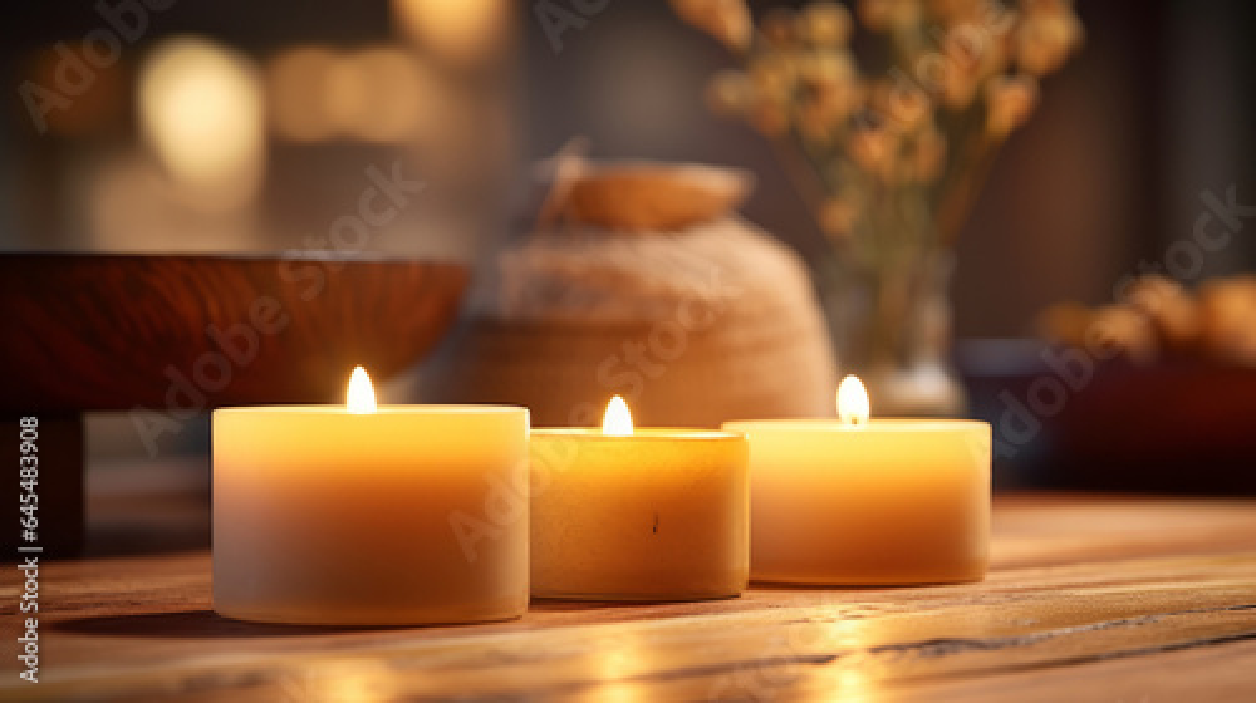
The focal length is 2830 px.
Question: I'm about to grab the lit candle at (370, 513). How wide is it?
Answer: I'd estimate 7.5 cm.

